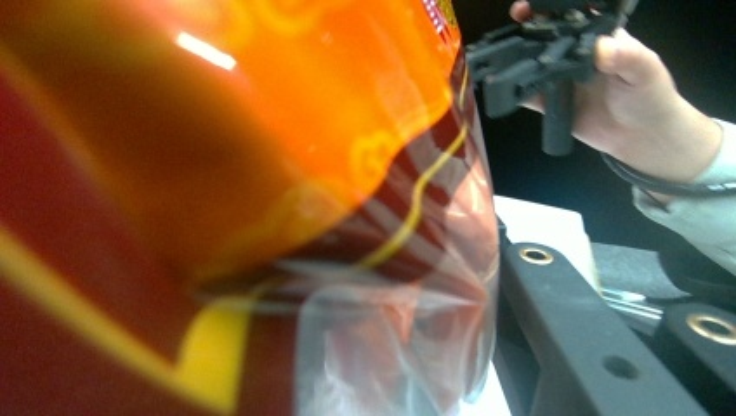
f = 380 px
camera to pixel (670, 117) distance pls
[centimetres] 28.3 cm.
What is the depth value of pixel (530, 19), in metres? 0.308 m.
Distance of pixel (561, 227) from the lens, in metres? 0.483 m.
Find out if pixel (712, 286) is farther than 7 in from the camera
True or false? True.
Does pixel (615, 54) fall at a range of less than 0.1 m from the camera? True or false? False.
